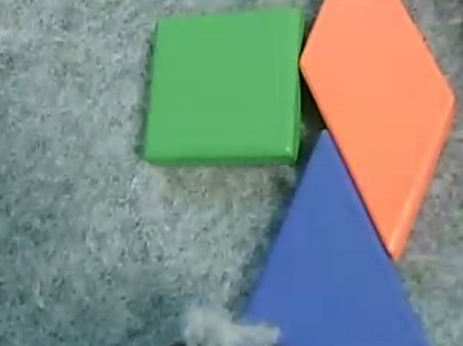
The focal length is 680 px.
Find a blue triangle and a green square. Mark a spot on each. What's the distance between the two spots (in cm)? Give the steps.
Blue triangle: pixel (331, 292), depth ≈ 13.9 cm
Green square: pixel (223, 106), depth ≈ 15.6 cm
Difference in the image plane ≈ 4.6 cm
Depth difference = 15.6 − 13.9 = 1.7 cm
Distance = √(difference in the image plane² + depth difference²) = √(4.6² + 1.7²) = 4.9 cm
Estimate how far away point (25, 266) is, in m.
0.177
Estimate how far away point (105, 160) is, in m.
0.174
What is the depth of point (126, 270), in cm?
16.6
